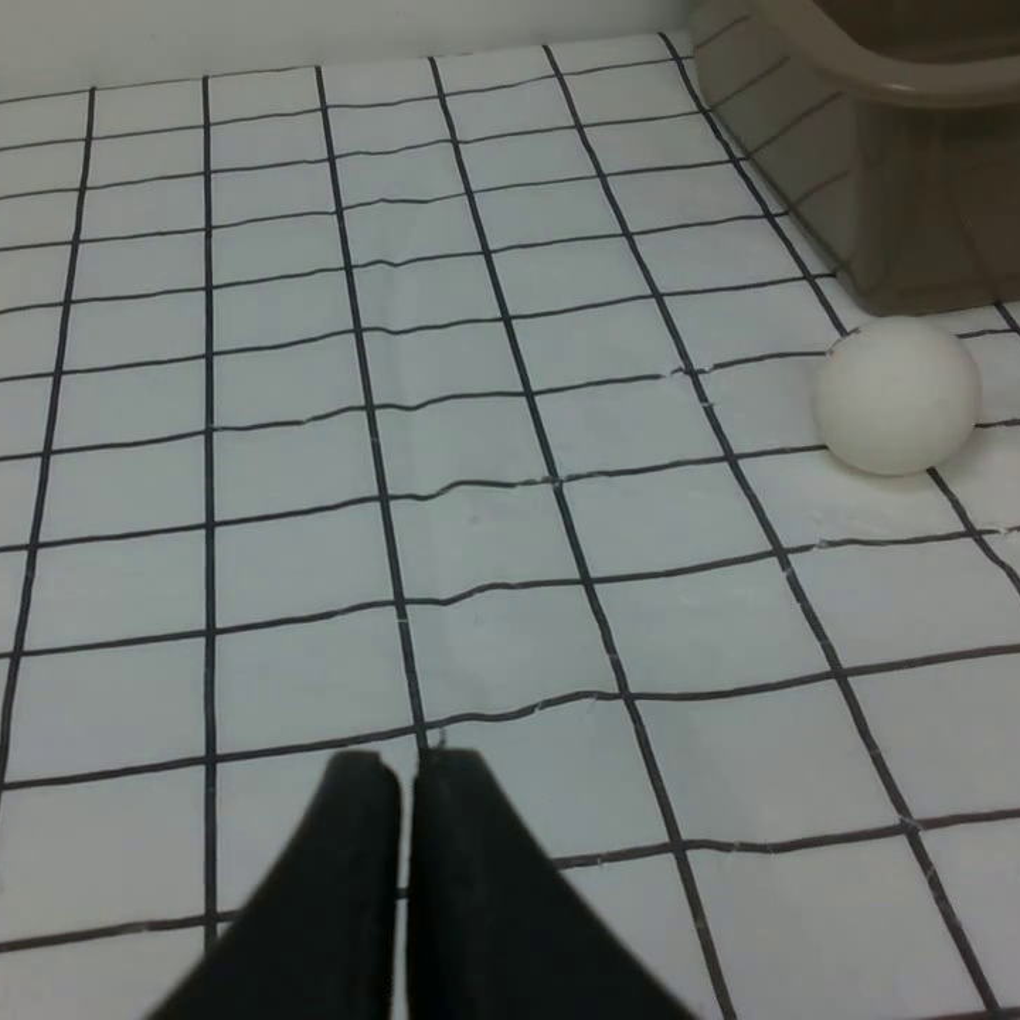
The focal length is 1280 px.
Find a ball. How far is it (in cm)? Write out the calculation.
Location: (897, 384)
Opposite edges: (896, 318), (896, 473)
Size in the image = 473 - 318 = 155 px
Real size ≈ 3.9 cm
Depth = focal length × real size / size in the image = 1280 × 3.9 / 155 = 32.2 cm
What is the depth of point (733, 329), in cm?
38.1
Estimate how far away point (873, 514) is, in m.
0.320
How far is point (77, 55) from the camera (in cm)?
53.1
